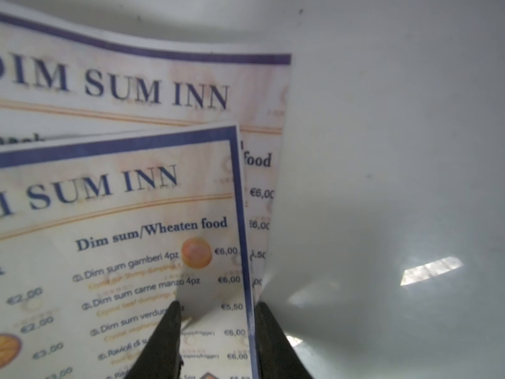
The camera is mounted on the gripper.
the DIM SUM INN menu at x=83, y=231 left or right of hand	Left.
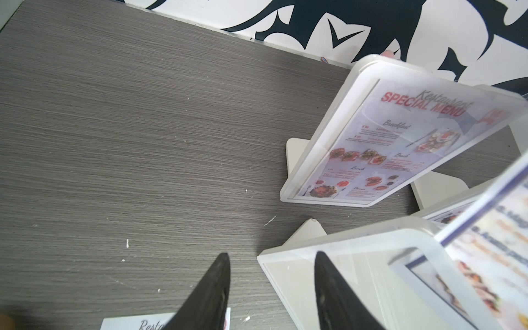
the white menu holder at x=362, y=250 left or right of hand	Right.
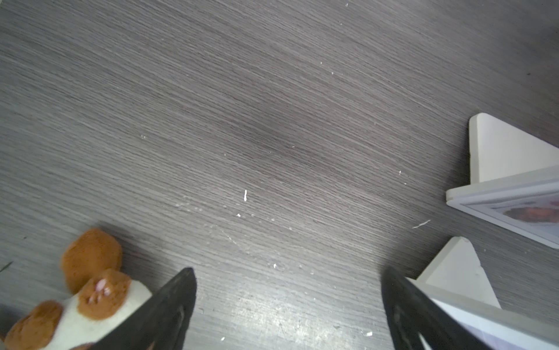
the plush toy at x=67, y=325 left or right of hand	Left.
